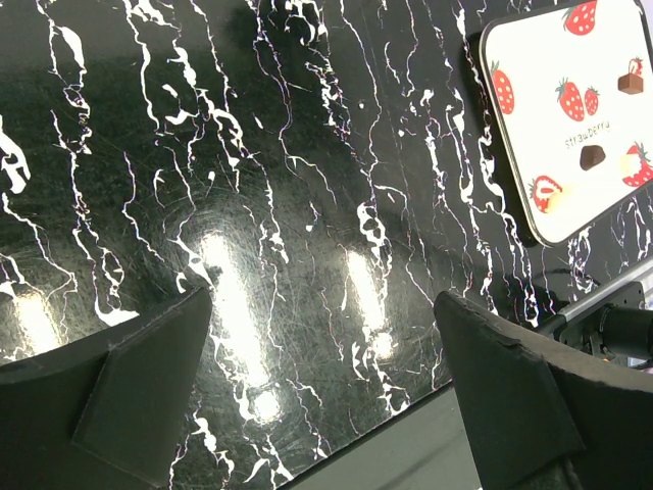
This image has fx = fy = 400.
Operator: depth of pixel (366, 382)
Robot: Its depth is about 366 millimeters.
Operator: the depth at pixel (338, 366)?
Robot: Estimated at 353 millimeters.
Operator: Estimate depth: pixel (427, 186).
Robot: Maybe 401 millimeters.
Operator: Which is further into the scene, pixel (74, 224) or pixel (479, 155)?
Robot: Pixel (479, 155) is the more distant one.
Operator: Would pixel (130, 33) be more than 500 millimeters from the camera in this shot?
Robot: nope
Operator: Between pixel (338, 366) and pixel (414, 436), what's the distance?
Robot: 115 millimeters or so.
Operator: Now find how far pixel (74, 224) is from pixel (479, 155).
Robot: About 386 millimeters, straight-line.
